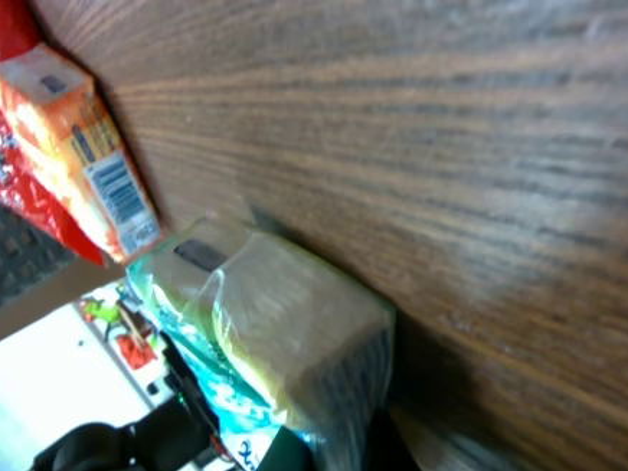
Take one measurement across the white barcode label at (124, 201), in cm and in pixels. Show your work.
Actual size ≈ 1.5 cm
Edges: (105, 211), (140, 194)
Size in the image = sqrt((140 - 105)^2 + (211 - 194)^2) = 39 px
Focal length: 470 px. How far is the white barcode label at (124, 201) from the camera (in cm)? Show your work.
Depth = focal length * actual size / size in the image = 470 * 1.5 / 39 = 18.1 cm
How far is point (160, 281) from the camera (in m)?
0.09
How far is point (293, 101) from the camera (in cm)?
6.5
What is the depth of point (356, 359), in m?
0.07
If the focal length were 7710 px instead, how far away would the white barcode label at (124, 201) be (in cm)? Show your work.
Depth = focal length * actual size / size in the image = 7710 * 1.5 / 39 = 296.5 cm
